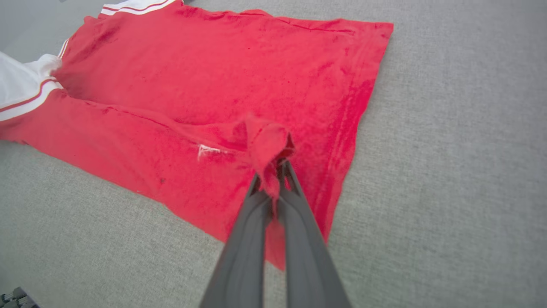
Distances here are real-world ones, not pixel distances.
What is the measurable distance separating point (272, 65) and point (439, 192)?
0.18 meters

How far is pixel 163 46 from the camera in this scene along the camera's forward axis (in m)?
0.26

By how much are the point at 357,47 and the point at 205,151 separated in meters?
0.17

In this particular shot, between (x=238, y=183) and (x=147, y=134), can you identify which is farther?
(x=147, y=134)

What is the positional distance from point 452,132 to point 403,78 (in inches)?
2.45

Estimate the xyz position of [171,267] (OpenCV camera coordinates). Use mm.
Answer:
(-76, 88, 154)

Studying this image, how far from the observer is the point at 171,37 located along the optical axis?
0.26m

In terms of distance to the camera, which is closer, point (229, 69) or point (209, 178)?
point (209, 178)

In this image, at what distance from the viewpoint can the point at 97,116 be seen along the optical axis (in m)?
0.20

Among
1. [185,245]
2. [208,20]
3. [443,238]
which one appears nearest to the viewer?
[443,238]

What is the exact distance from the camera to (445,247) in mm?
129

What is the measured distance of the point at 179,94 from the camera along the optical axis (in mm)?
216

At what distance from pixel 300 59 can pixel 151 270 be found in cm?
22.7

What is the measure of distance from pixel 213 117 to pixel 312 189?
11.0 cm

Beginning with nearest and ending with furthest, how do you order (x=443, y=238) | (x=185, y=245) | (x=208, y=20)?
(x=443, y=238)
(x=185, y=245)
(x=208, y=20)

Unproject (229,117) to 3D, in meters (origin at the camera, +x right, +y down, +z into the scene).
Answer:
(-0.039, -0.030, 0.190)

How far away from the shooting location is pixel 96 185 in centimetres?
19.4

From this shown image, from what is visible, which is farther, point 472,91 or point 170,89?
point 170,89

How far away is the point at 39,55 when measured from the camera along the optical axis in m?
0.32

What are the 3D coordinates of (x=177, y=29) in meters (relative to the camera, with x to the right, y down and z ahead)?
(-0.124, -0.158, 0.270)

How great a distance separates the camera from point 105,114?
0.20 m

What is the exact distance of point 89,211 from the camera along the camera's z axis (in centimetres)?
18.5

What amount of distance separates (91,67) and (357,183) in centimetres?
35.2
